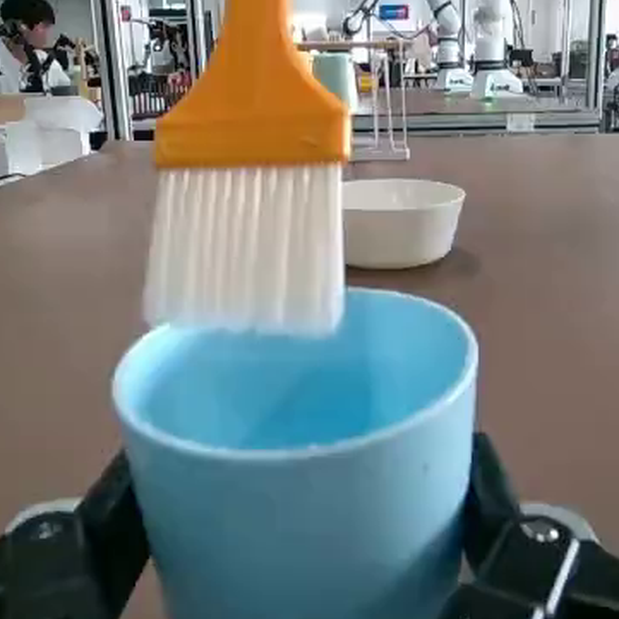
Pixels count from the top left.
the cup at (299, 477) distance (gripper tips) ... 5.8 cm
